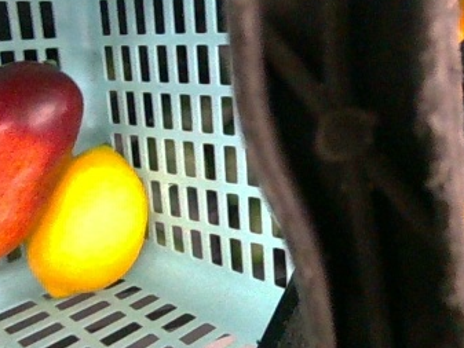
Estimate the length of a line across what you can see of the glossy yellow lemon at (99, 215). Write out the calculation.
Physical size ≈ 8.6 cm
Endpoints: (57, 297), (127, 162)
Size in pixels = √((127 − 57)² + (297 − 162)²) = 152 px
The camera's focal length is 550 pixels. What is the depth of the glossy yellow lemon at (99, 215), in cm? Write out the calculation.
Distance = focal length × physical size ÷ size in pixels = 550 × 8.6 ÷ 152 = 31.1 cm
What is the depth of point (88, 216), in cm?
29.8
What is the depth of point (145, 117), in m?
0.321
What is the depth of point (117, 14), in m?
0.331
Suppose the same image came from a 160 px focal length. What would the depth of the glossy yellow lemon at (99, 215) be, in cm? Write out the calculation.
Distance = focal length × physical size ÷ size in pixels = 160 × 8.6 ÷ 152 = 9.1 cm
